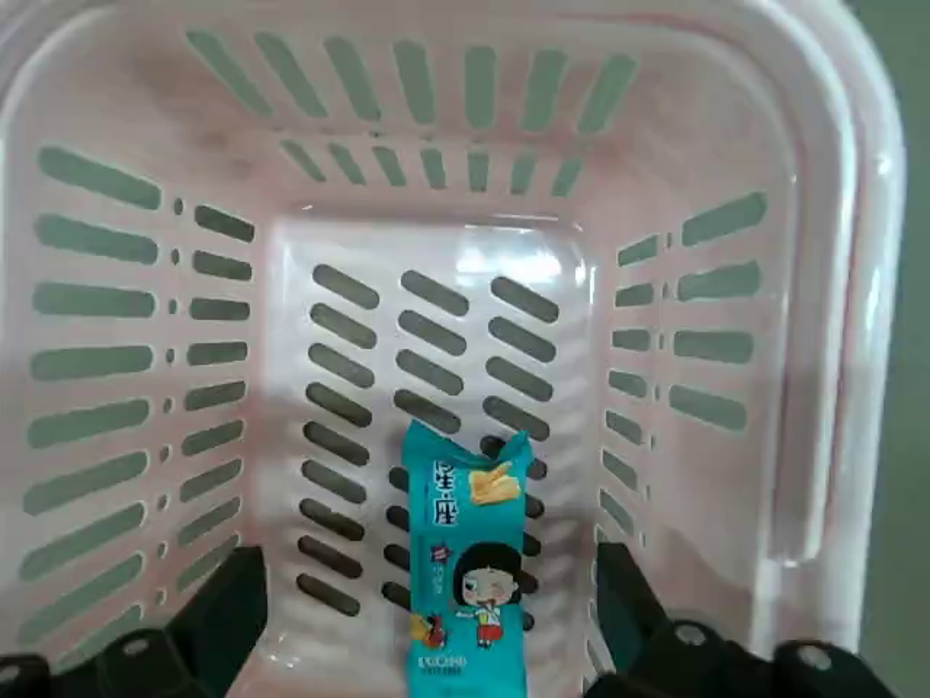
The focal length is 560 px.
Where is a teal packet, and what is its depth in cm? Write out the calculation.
Pixel: (467, 544)
Edges: (411, 559), (520, 559)
Apparent size = 520 - 411 = 109 px
True size ≈ 4.4 cm
Depth = focal length * true size / apparent size = 560 * 4.4 / 109 = 22.6 cm
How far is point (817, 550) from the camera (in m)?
0.112
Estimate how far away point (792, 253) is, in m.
0.119
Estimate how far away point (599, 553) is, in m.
0.130
